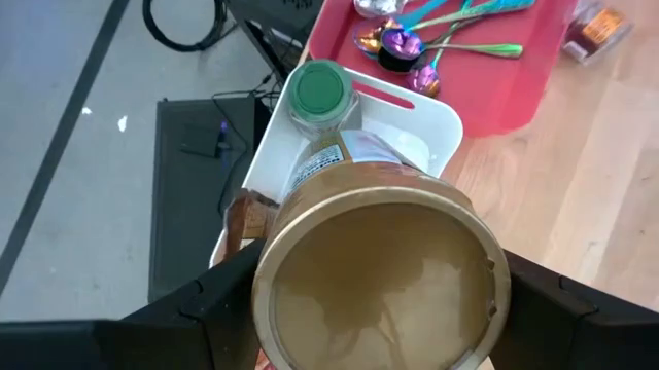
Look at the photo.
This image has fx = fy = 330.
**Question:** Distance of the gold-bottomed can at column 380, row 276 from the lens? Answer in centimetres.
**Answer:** Roughly 8.4cm.

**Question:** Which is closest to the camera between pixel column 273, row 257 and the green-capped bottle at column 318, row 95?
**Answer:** Pixel column 273, row 257.

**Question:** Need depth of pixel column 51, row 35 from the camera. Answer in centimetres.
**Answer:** Roughly 133.7cm.

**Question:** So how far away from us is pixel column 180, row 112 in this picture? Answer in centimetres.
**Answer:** Roughly 73.8cm.

